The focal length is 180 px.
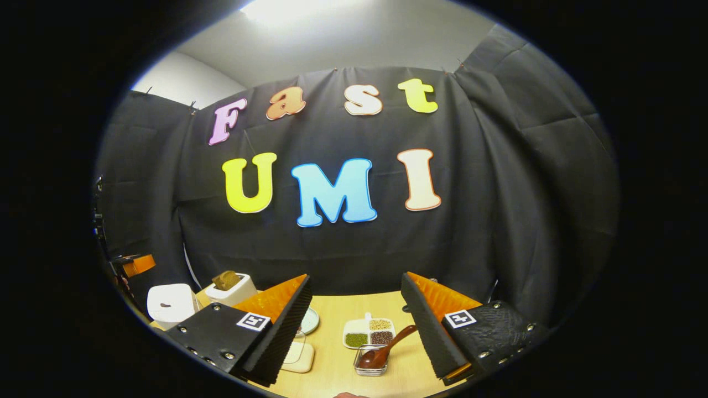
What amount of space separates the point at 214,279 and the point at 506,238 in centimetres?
115.6

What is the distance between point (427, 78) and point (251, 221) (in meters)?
1.402

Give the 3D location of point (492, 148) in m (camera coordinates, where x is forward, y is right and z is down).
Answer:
(0.628, 0.649, -0.289)

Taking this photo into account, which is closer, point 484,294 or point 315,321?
point 315,321

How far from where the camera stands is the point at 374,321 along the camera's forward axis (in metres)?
0.439

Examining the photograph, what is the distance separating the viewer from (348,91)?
2.605ft

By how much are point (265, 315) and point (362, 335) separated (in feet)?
1.588

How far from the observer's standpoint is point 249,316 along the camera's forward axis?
61 millimetres

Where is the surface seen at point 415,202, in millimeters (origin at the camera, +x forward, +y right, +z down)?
(752, 261, 1)

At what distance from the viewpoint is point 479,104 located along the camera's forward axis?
0.669 meters

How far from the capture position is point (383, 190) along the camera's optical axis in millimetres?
758

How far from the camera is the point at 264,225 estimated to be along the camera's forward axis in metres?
0.747

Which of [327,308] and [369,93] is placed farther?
[369,93]

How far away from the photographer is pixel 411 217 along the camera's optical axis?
2.454 ft

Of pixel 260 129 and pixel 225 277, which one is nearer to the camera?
pixel 225 277

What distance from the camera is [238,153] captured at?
739 mm

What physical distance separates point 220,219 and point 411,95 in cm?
127.6

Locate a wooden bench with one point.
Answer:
(332, 354)
